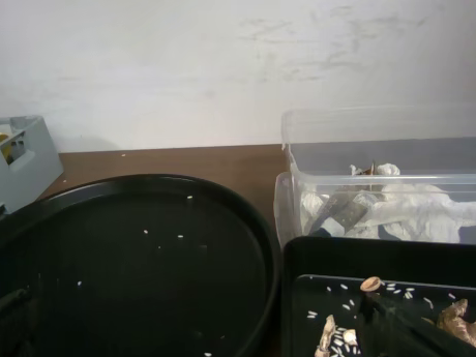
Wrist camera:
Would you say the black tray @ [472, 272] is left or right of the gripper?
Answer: Right!
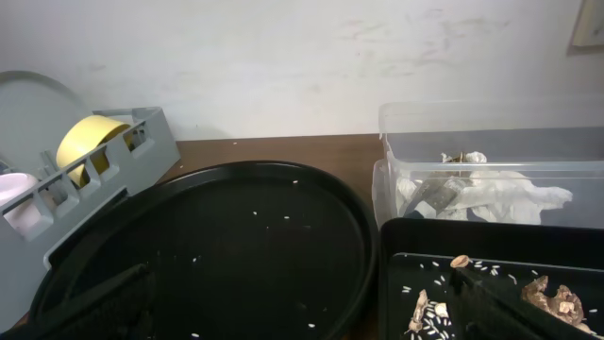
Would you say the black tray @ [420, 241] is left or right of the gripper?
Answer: Right!
